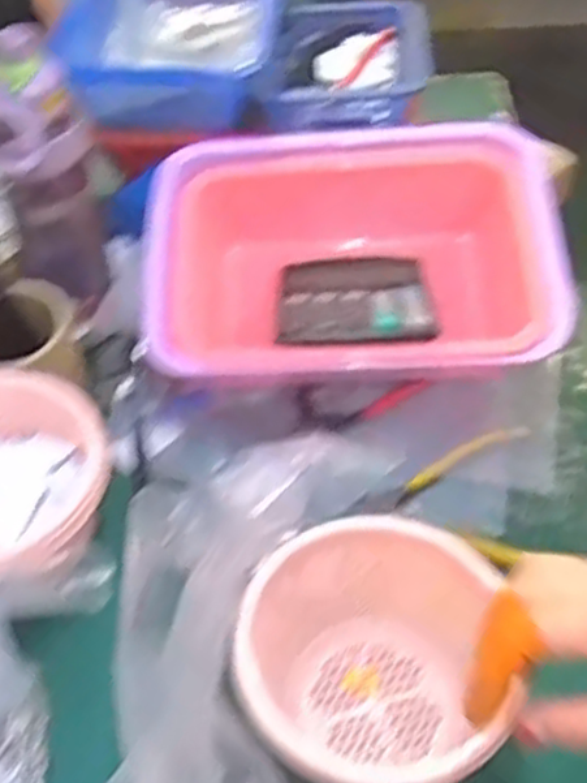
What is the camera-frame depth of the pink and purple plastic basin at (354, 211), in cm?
73.2
